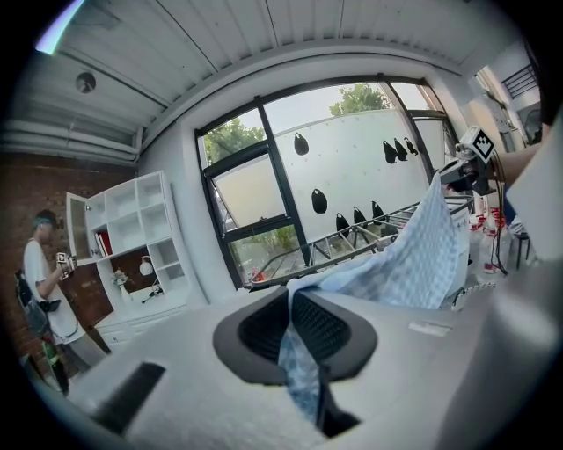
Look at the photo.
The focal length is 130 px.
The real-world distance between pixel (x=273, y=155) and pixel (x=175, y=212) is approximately one hundred twenty-four centimetres.
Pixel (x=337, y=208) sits one hundred thirty-two centimetres from the camera.
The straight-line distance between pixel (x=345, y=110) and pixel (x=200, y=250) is two hundred twenty-six centimetres.
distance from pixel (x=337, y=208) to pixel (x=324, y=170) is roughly forty-two centimetres
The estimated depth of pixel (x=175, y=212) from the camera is one hundred twenty-three centimetres.
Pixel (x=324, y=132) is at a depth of one hundred twenty-six centimetres.
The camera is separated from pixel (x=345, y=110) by one hundred nineteen centimetres.
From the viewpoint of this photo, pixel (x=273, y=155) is one hundred twenty-eight centimetres away.
